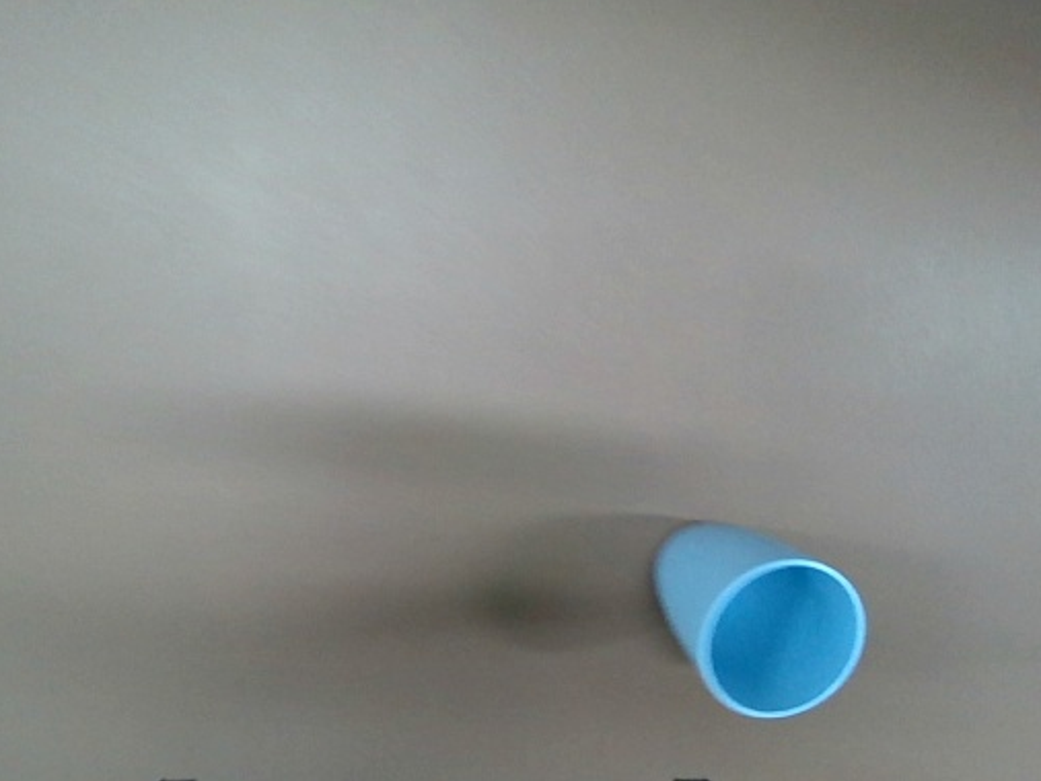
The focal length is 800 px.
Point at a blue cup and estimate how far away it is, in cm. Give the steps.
Pixel: (766, 619)
Edges: (655, 575), (850, 673)
Span in pixels = sqrt((850 - 655)**2 + (673 - 575)**2) = 218 px
Actual span ~ 11.0 cm
Distance = focal length * actual span / span in pixels = 800 * 11.0 / 218 = 40.4 cm
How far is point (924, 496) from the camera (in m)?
0.467
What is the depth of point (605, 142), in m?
0.393
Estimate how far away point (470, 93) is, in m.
0.380
